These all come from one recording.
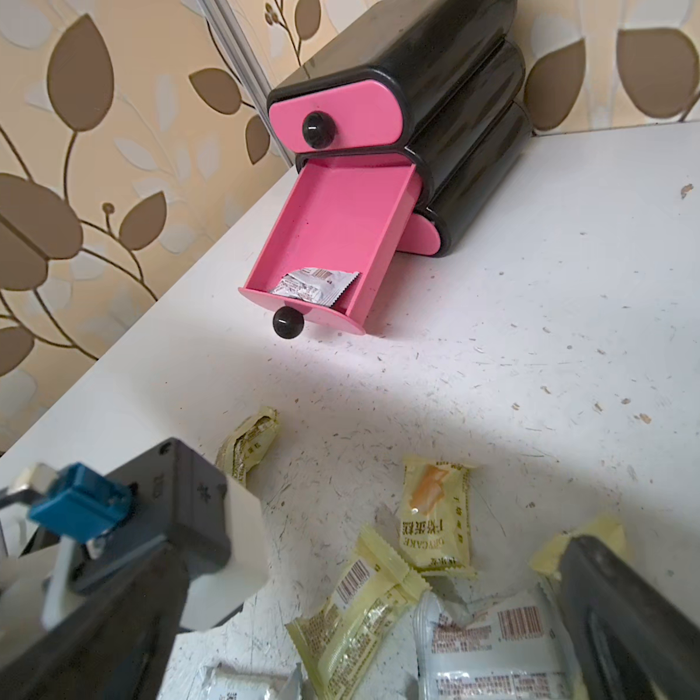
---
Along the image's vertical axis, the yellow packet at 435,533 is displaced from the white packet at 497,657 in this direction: up.
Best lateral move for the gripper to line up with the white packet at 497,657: right.
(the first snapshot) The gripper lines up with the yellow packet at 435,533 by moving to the right.
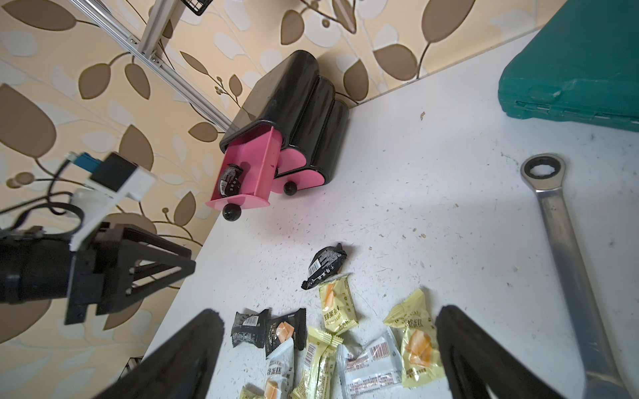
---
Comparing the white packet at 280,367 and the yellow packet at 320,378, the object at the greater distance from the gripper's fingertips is the white packet.
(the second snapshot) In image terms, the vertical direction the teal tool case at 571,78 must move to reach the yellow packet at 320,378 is down.
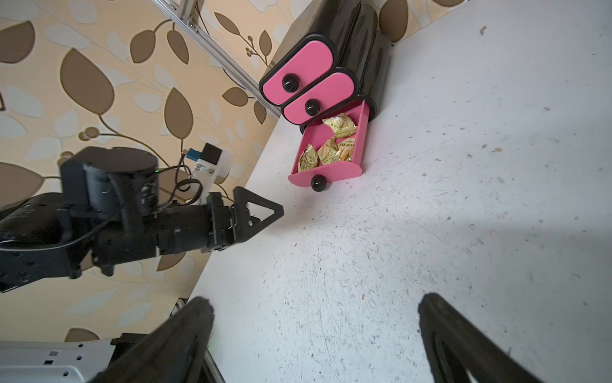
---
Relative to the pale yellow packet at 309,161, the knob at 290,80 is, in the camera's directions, 3.5 centimeters left, 13.0 centimeters up and 6.5 centimeters back.
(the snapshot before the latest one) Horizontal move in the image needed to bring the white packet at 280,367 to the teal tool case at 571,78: right.
